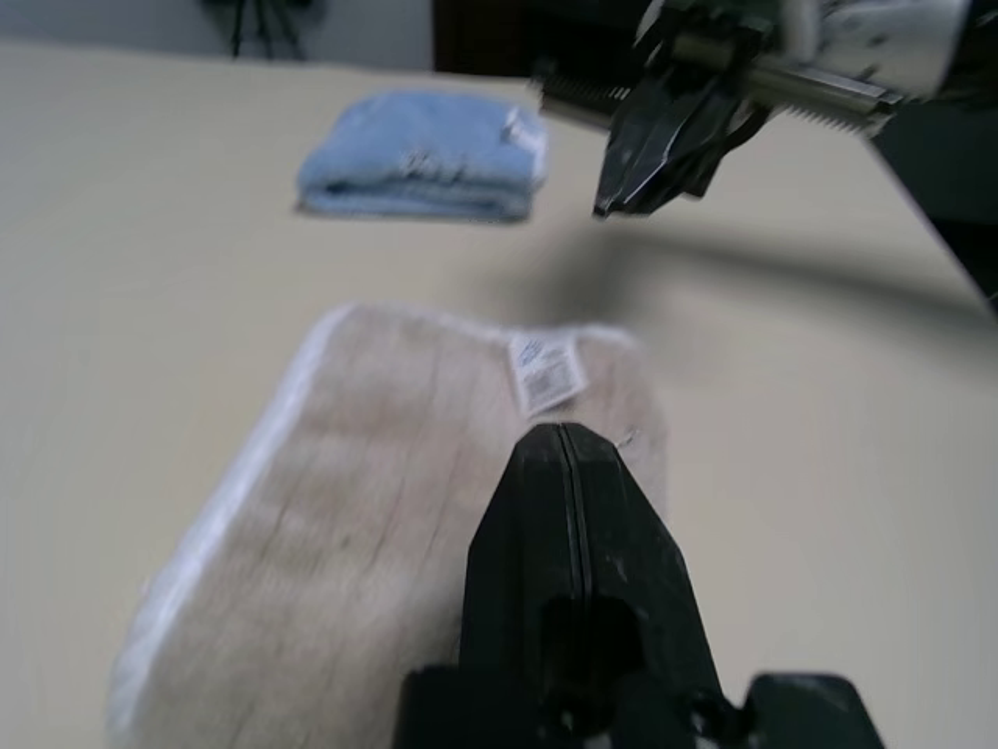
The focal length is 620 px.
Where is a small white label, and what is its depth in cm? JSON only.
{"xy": [545, 372], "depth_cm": 22.2}
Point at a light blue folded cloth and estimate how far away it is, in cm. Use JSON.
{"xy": [421, 152], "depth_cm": 39.0}
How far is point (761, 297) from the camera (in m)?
0.35
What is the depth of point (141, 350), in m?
0.29
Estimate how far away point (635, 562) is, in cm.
8.4
